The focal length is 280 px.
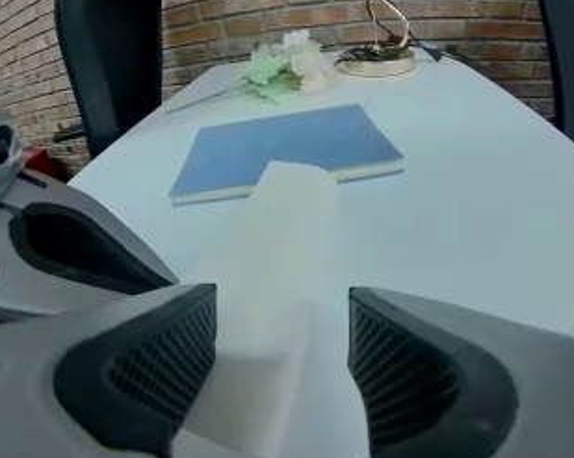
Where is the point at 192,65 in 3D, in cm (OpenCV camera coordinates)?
(-28.9, -47.5, 71.4)

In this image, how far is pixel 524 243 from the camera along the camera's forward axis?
0.161 metres

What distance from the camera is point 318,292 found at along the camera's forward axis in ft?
0.524

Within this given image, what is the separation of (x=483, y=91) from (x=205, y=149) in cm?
39.9

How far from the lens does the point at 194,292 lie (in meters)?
0.113

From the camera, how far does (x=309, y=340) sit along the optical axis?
15.3cm

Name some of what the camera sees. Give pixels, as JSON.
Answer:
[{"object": "white glasses case", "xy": [275, 240]}]

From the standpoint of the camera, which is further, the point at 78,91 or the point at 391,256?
the point at 78,91

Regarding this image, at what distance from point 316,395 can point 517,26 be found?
3.035 ft

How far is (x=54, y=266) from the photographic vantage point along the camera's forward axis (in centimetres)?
10.1

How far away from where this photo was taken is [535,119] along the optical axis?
0.844 feet

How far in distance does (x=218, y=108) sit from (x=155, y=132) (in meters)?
0.107

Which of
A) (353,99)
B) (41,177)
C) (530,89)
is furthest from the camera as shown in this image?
(530,89)

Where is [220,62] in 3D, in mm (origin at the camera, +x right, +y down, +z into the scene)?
(-197, -473, 698)

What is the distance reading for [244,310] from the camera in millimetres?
155

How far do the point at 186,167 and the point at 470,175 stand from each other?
270 millimetres

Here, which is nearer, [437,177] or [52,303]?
[52,303]

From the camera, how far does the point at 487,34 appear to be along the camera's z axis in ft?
1.743
